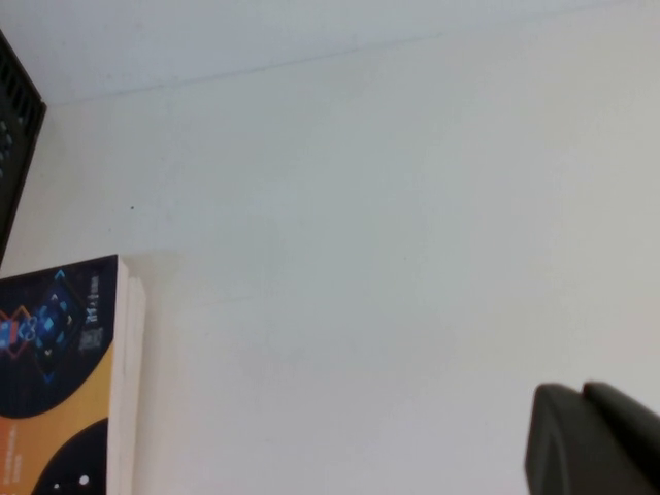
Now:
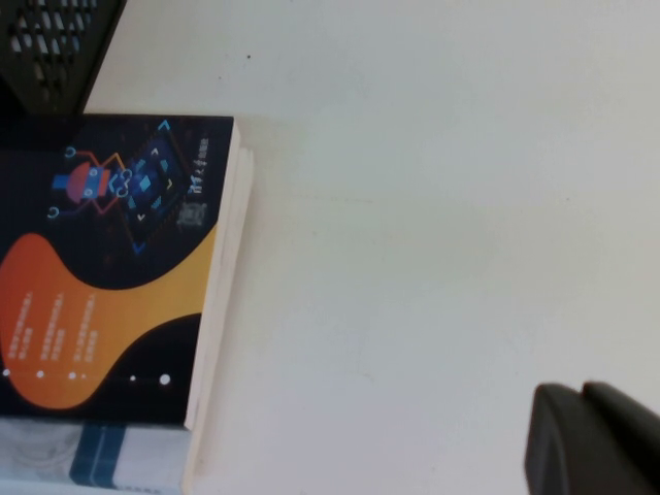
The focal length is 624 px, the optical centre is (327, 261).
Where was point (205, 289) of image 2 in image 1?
[109, 396]
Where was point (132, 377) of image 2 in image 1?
[56, 485]
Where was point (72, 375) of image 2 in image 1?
out of view
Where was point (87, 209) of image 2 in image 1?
[2, 357]
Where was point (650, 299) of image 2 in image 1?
[483, 318]
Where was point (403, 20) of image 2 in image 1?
[255, 150]
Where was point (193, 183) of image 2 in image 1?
[89, 313]
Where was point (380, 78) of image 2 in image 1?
[243, 198]
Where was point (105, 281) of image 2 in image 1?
[23, 411]
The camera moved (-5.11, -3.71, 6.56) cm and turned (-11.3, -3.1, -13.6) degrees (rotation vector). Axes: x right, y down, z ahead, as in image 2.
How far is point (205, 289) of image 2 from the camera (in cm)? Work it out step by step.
In image 1: (109, 396)
Lens distortion: small
Corrected for the turn = (109, 396) rotated by (11.3, 3.1, 13.6) degrees = (139, 222)
Disparity in y = 222 - 289 = -67 px
Pixels from centre = 222 - 261 = -39 px
Depth = (focal length · move down - pixels from centre · move ahead) / disparity = (624 · (-3.71) - (-39) · 6.56) / (-67) = (-2315.04 - (-255.84)) / (-67) = -2059.2 / (-67) = 30.7 cm
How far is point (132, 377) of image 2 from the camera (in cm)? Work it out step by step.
In image 1: (56, 485)
Lens distortion: small
Corrected for the turn = (56, 485) rotated by (11.3, 3.1, 13.6) degrees = (77, 291)
Disparity in y = 291 - 377 = -86 px
Pixels from centre = 291 - 261 = 30 px
Depth = (focal length · move down - pixels from centre · move ahead) / disparity = (624 · (-3.71) - 30 · 6.56) / (-86) = (-2315.04 - 196.8) / (-86) = -2511.84 / (-86) = 29.2 cm
